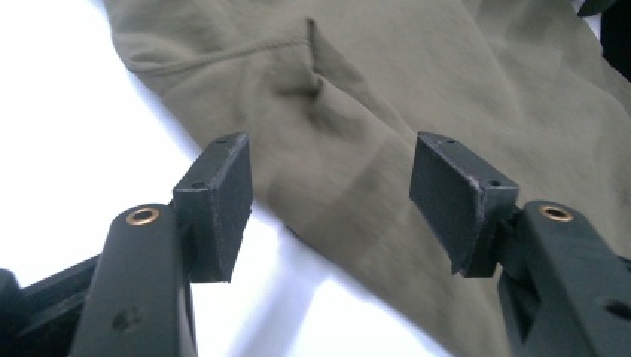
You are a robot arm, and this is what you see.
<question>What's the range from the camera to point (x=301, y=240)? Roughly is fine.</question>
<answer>The estimated depth of point (x=301, y=240) from the camera is 14 cm.</answer>
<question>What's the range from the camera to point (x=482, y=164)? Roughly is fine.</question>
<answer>The estimated depth of point (x=482, y=164) from the camera is 8 cm.</answer>
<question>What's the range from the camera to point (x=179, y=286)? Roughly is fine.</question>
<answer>The estimated depth of point (x=179, y=286) from the camera is 5 cm.</answer>
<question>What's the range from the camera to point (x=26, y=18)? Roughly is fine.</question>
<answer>The estimated depth of point (x=26, y=18) from the camera is 15 cm.</answer>
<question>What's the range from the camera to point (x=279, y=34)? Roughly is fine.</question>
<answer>The estimated depth of point (x=279, y=34) from the camera is 13 cm.</answer>
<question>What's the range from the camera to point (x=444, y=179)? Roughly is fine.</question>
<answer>The estimated depth of point (x=444, y=179) from the camera is 9 cm.</answer>
